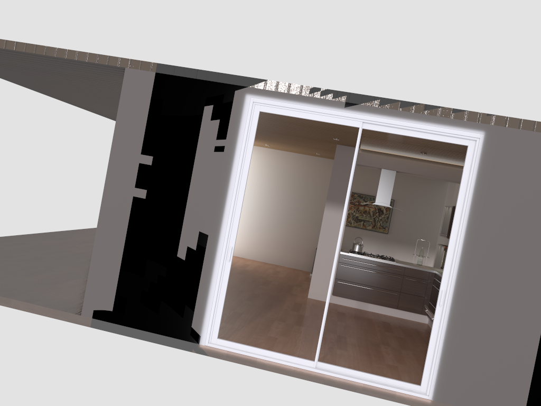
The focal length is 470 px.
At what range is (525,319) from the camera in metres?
4.40

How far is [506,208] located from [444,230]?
14.8ft

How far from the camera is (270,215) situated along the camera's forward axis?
11207mm

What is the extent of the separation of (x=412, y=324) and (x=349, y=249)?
3.50m

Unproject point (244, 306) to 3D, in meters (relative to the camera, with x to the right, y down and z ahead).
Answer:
(-0.37, 1.49, 6.72)

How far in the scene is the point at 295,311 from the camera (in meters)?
7.03

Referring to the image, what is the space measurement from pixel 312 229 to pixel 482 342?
673 centimetres

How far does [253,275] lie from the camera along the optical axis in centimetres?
931

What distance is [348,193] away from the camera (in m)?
4.67

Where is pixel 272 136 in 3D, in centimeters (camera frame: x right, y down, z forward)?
(3, -123, 862)

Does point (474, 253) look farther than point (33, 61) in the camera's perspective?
No

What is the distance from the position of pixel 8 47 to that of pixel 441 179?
657cm

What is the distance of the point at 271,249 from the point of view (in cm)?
1120

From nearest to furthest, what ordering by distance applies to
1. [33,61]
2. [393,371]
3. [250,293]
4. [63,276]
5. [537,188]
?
[537,188] < [393,371] < [33,61] < [63,276] < [250,293]

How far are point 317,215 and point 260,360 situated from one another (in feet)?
21.4

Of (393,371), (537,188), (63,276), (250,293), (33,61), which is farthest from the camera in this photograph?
(250,293)

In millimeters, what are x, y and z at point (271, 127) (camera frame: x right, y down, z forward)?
(13, -1206, 7450)

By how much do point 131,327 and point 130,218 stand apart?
1.16 meters

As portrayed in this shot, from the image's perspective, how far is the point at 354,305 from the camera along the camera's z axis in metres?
8.02

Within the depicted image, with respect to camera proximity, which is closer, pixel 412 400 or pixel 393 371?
pixel 412 400

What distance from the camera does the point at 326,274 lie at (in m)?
8.09

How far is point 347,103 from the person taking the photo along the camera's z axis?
4646mm

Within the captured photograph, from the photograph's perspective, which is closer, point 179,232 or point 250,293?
point 179,232
